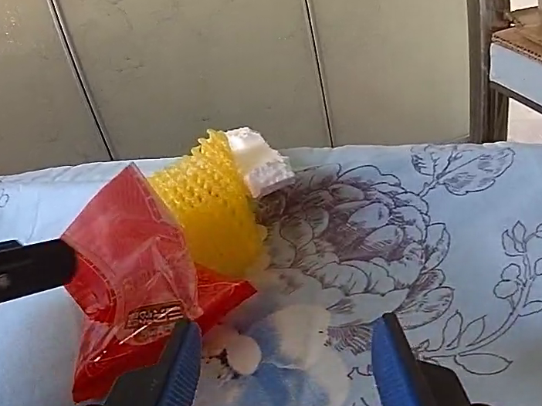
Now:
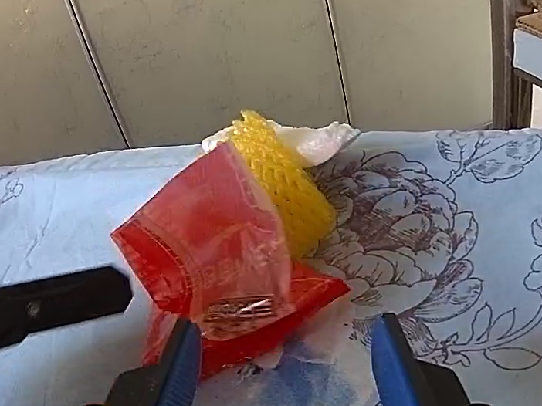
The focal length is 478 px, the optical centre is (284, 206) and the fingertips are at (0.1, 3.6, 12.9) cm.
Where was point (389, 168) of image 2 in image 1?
[364, 181]
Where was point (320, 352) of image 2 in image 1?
[296, 358]
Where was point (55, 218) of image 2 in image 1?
[40, 228]
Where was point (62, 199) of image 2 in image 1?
[46, 210]
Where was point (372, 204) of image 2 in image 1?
[347, 216]
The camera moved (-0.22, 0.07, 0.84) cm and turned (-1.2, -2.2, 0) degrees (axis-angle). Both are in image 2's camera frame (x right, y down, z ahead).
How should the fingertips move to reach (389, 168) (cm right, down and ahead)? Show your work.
Same point in image 1: (364, 181)
Lens distortion: small
With the camera's turn undone = (364, 181) rotated by (1.2, 2.2, 0) degrees = (383, 171)
Parallax in x = 383 - 389 = -6 px, too small to triangulate
Depth by eye ≈ 23.9 cm
Right of the camera ≈ 5.4 cm
Down from the camera ≈ -2.0 cm
From the fingertips = (right, down, depth) - fingertips = (5.4, -2.0, 23.9) - (0.1, 3.6, 12.9) = (5.3, -5.6, 11.0) cm
Between the fingers? no
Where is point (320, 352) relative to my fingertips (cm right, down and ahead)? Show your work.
Same point in image 1: (296, 358)
Lens distortion: small
With the camera's turn undone = (296, 358) rotated by (1.2, 2.2, 0) degrees = (314, 347)
Parallax in x = 314 - 320 = -6 px, too small to triangulate
Depth by eye ≈ 18.1 cm
Right of the camera ≈ 1.4 cm
Down from the camera ≈ 5.7 cm
From the fingertips = (right, down, depth) - fingertips = (1.4, 5.7, 18.1) - (0.1, 3.6, 12.9) = (1.3, 2.1, 5.2) cm
Between the fingers? no
